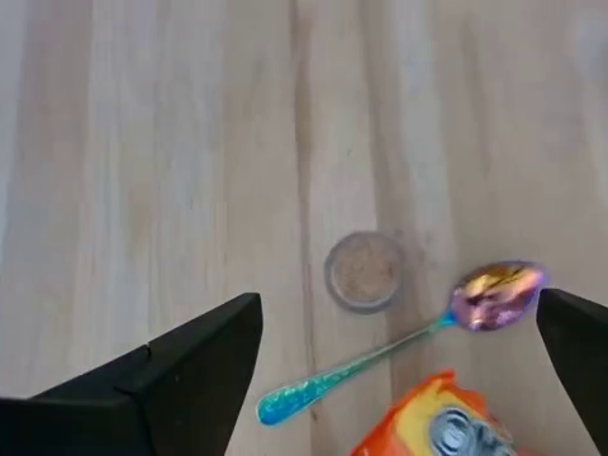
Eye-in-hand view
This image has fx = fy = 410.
If the robot moves its gripper to the left, does the gripper head toward the spoon near (457, 314)? Format: JSON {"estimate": false}
Getting the spoon near (457, 314) to the small cork-lidded spice jar near (365, 269) means moving it which way on screen, right or left? Format: JSON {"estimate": "left"}
